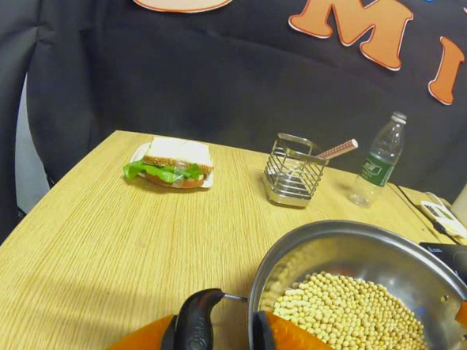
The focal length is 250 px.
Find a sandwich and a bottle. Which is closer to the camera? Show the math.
Sandwich: at (176, 163), depth ≈ 34.0 cm
Bottle: at (387, 146), depth ≈ 38.9 cm
Comparison: 34.0 < 38.9
Closer to the camera: sandwich
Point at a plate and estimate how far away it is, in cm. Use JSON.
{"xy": [208, 182], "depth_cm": 37.9}
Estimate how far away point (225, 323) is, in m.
0.187
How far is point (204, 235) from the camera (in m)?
0.285
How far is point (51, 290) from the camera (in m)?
0.169
